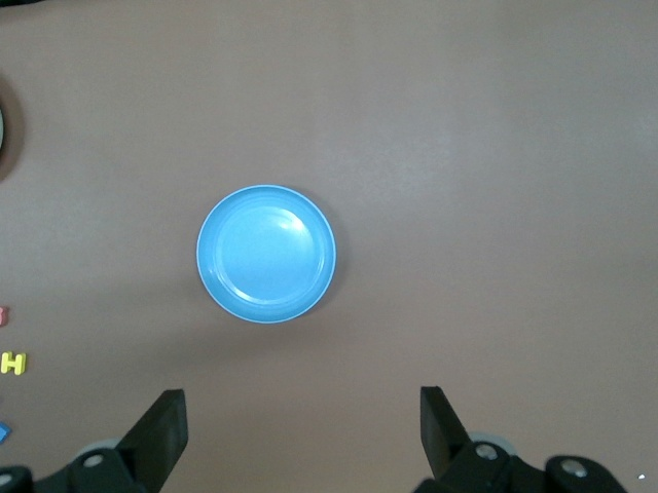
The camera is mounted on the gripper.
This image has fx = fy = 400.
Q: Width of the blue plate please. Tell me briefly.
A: The estimated width of the blue plate is 19.6 centimetres.
